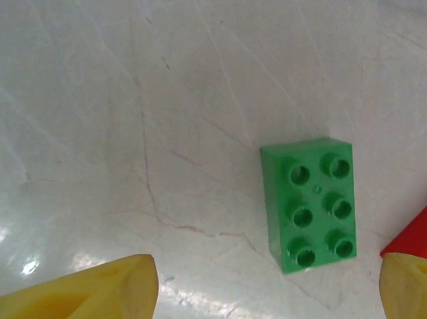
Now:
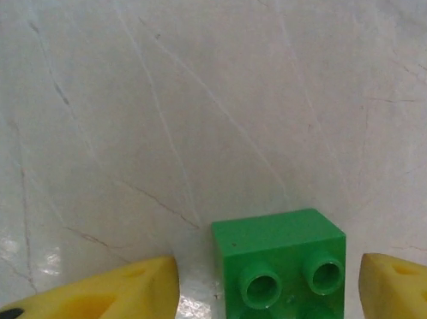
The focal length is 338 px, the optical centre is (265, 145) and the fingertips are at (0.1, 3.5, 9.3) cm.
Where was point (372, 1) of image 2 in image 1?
out of view
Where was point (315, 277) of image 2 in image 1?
[333, 169]
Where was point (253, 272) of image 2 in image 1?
[293, 165]
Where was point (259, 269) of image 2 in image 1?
[297, 163]
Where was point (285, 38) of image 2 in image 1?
[302, 19]
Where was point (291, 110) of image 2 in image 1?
[309, 68]
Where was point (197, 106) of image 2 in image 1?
[248, 67]
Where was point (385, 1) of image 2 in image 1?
out of view
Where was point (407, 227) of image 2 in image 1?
[399, 154]
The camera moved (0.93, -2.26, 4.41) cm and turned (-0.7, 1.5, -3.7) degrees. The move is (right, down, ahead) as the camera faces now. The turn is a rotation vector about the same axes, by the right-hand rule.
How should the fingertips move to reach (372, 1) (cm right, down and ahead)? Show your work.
In image 1: out of view, so can't triangulate
Estimated depth ≈ 9.6 cm
Right of the camera = (x − centre x) × depth / focal length = (372 − 265) × 9.6 / 338 = 3.0 cm
Down from the camera = (y − centre y) × depth / focal length = (1 − 145) × 9.6 / 338 = -4.1 cm
From the fingertips = (right, down, depth) − fingertips = (3.0, -4.1, 9.6) − (0.1, 3.5, 9.3) = (2.9, -7.6, 0.3) cm
Is that point where the fingertips would close? no
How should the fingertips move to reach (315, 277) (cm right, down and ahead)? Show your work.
In image 1: (333, 169)
Lens distortion: small
Corrected for the turn = (333, 169) rotated by (0.7, -1.5, 3.7) degrees = (322, 169)
Parallax in y = 169 − 277 = -108 px
Pixels from centre = 169 − 145 = 24 px
Depth = (focal length × move down − pixels from centre × move ahead) / parallax = (338 × (-2.26) − 24 × 4.41) / (-108) = (-763.88 − 105.84) / (-108) = -869.72 / (-108) = 8.1 cm
Right of the camera = (x − centre x) × depth / focal length = (315 − 265) × 8.1 / 338 = 1.2 cm
Down from the camera = (y − centre y) × depth / focal length = (277 − 145) × 8.1 / 338 = 3.2 cm
From the fingertips = (right, down, depth) − fingertips = (1.2, 3.2, 8.1) − (0.1, 3.5, 9.3) = (1.1, -0.3, -1.2) cm
Is that point where the fingertips would close? yes
